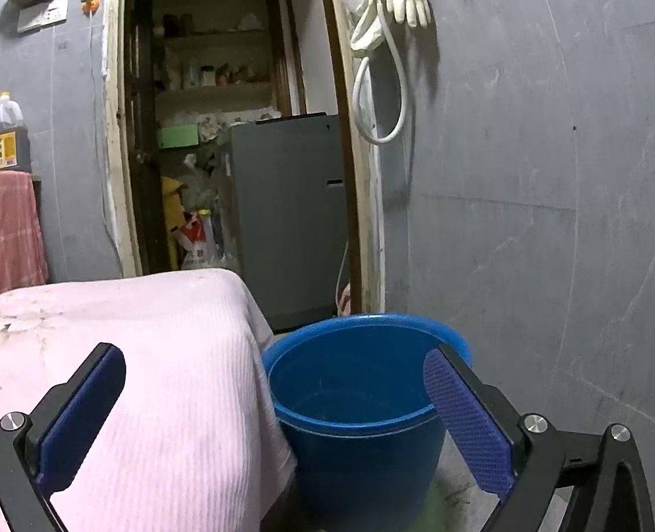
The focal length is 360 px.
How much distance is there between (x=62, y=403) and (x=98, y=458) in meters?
0.15

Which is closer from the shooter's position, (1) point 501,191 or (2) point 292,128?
(1) point 501,191

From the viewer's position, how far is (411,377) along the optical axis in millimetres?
528

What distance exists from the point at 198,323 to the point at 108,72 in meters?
0.83

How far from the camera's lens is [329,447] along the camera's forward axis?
328 millimetres

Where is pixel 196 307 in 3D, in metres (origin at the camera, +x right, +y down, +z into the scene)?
(-0.149, 0.049, 0.387)

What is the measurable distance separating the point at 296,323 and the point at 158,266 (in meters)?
0.78

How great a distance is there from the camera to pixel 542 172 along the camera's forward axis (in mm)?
579

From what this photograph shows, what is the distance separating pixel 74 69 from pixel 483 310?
124.9cm

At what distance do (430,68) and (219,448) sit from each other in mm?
956

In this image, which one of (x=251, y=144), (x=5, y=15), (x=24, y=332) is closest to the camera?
(x=24, y=332)

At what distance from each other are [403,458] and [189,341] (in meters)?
0.26

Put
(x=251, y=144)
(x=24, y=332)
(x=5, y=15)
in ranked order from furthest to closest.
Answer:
(x=251, y=144) > (x=5, y=15) > (x=24, y=332)

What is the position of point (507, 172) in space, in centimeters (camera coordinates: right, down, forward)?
(38.9, -18.8, 67.2)

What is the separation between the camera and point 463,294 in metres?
0.88

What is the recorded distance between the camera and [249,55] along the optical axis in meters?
1.98

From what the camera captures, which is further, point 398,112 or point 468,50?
point 398,112

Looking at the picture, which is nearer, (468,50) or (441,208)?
(468,50)

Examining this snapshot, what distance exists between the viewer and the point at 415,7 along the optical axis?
2.284 ft

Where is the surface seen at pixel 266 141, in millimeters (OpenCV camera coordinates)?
(-220, -466, 1262)

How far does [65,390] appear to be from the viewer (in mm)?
71

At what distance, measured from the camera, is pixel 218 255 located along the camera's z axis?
1.85 m

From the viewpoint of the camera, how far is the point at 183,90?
188.1 centimetres
